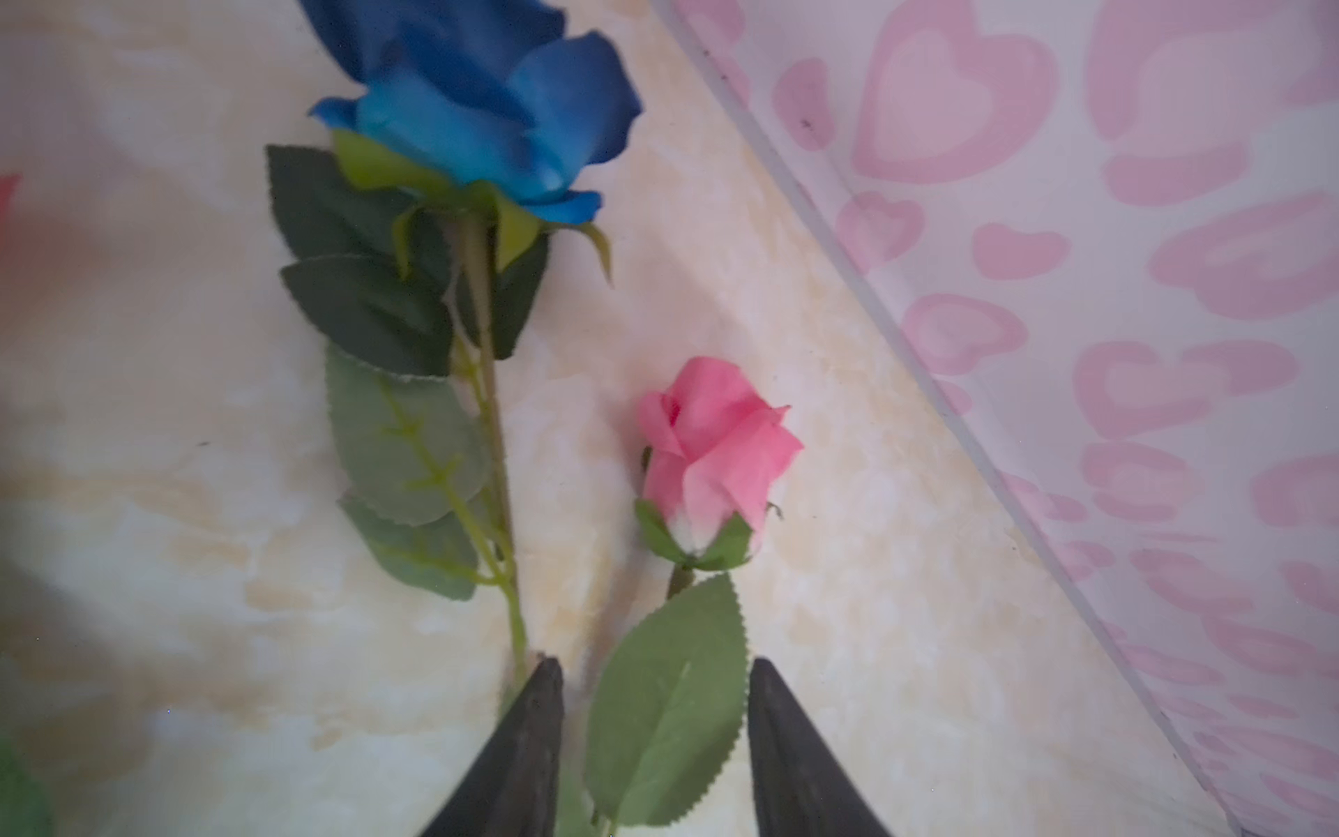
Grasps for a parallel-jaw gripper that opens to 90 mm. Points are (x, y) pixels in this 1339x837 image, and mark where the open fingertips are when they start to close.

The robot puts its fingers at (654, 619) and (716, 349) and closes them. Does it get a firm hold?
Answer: Yes

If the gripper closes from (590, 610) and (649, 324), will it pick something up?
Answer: No

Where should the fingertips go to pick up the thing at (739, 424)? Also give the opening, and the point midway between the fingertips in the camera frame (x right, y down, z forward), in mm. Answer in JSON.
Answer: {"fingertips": [[674, 343], [682, 602]], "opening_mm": 80, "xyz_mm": [8, 16, 156]}

